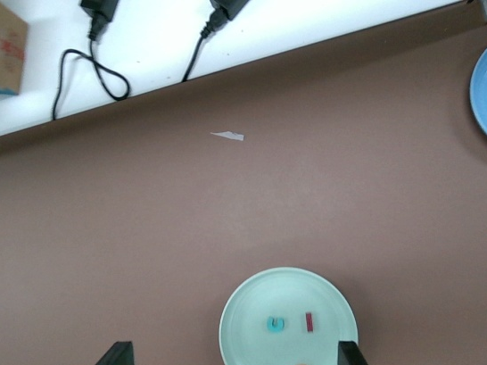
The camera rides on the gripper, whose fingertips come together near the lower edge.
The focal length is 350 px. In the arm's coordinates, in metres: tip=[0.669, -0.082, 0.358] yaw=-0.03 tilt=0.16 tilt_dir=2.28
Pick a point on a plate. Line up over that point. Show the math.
Plate: pixel (284, 321)
Spot straight below the gripper: (278, 268)
Error right in the picture ≈ 0.007 m
Error up in the picture ≈ -0.081 m
Picture right, in the arm's axes = (cos(yaw), sin(yaw)) = (cos(-0.03), sin(-0.03)) = (1.000, -0.030)
Picture up, in the arm's axes = (-sin(yaw), cos(yaw)) = (0.030, 1.000)
Move = error right · picture right + error up · picture up = 0.007 · (1.000, -0.030) + (-0.081) · (0.030, 1.000) = (0.005, -0.081) m
Target = tip + move = (0.669, -0.082) + (0.005, -0.081) = (0.674, -0.163) m
Length of the move = √(0.005² + (-0.081)²) = 0.081 m
Lined up already (within 0.02 m)? 0.081 ≥ 0.02, so no
